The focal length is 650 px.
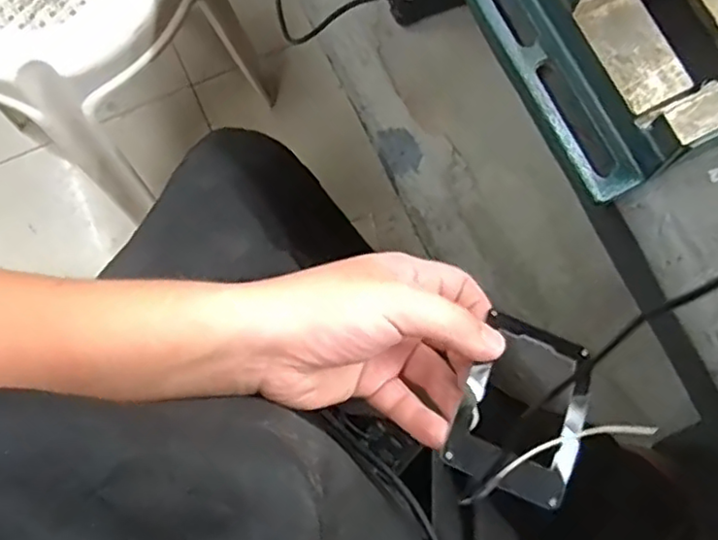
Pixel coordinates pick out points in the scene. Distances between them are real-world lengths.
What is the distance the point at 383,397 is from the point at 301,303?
0.277ft

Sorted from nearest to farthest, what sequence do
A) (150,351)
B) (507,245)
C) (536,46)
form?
1. (150,351)
2. (536,46)
3. (507,245)

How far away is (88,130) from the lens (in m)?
0.810

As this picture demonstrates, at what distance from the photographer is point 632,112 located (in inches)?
13.29

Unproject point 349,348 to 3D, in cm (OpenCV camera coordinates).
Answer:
(-0.5, 4.0, 33.5)

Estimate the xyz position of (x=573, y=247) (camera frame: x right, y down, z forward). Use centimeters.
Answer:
(35.8, -3.8, 107.6)

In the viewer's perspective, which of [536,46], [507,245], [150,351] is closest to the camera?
[150,351]

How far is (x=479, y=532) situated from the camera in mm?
493

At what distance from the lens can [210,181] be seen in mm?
635

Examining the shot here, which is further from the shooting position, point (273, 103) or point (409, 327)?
point (273, 103)

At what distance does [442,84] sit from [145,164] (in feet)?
1.908

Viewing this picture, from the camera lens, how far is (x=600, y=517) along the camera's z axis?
1.679 ft

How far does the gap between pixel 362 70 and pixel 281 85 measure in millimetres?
149

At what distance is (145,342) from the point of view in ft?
1.058

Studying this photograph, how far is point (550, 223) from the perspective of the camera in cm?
109.6

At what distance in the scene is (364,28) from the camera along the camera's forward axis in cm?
116.7

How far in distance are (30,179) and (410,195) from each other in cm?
70.3

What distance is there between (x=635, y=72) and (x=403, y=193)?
2.647 feet

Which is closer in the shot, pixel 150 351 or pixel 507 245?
pixel 150 351

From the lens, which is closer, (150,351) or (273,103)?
(150,351)

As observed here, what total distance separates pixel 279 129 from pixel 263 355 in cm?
91.0

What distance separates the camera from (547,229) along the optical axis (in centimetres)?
109.6

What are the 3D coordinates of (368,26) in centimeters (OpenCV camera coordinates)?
(1.7, -43.9, 116.7)
